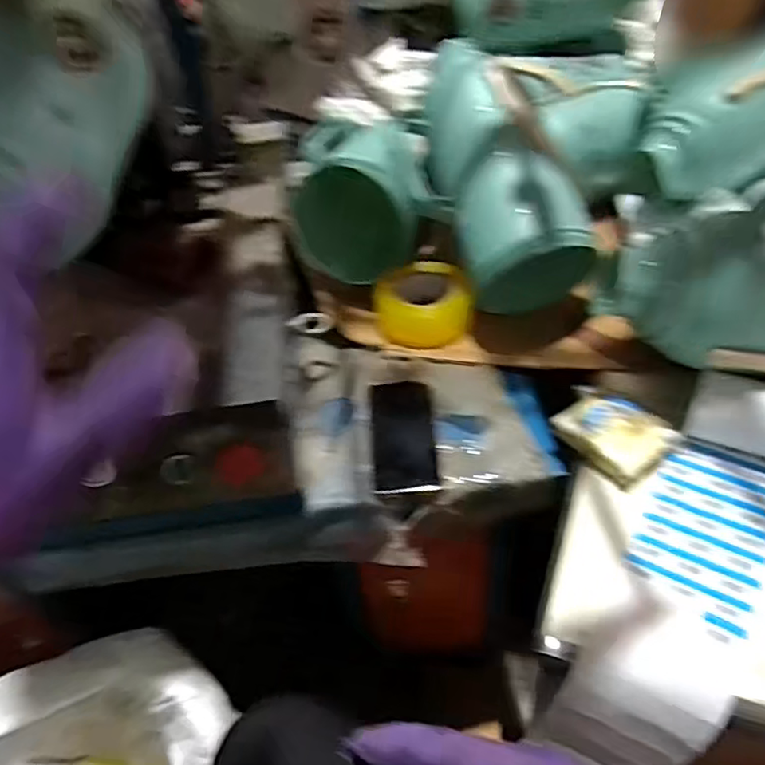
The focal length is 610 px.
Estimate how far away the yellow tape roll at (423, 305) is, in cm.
81.4
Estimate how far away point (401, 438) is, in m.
0.682
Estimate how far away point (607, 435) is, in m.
0.623
